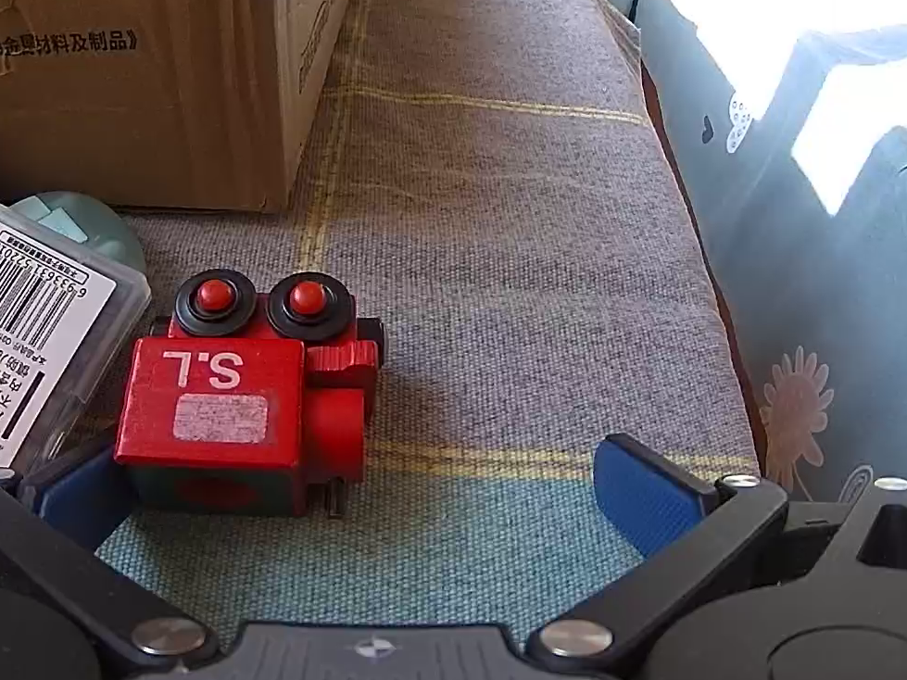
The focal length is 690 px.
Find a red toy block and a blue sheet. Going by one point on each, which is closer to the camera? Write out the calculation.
Red toy block: at (231, 410), depth ≈ 12.8 cm
Blue sheet: at (905, 245), depth ≈ 44.0 cm
Depths: 12.8 < 44.0
Closer to the camera: red toy block
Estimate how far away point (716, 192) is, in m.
0.798
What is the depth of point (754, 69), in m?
0.719
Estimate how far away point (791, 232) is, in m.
0.621
